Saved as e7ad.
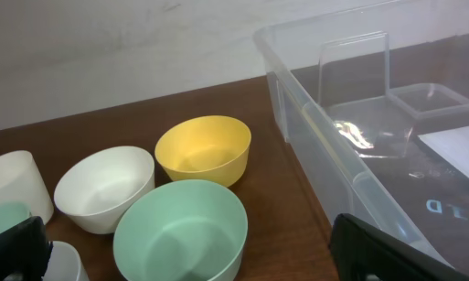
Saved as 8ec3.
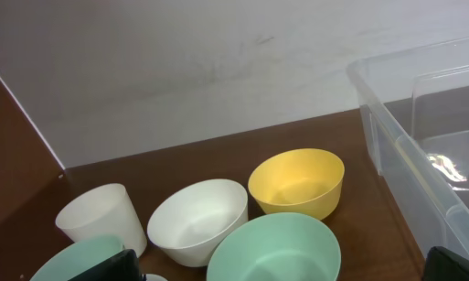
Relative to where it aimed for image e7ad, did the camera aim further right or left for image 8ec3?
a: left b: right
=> a
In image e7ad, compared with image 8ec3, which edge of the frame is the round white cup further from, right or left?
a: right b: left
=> a
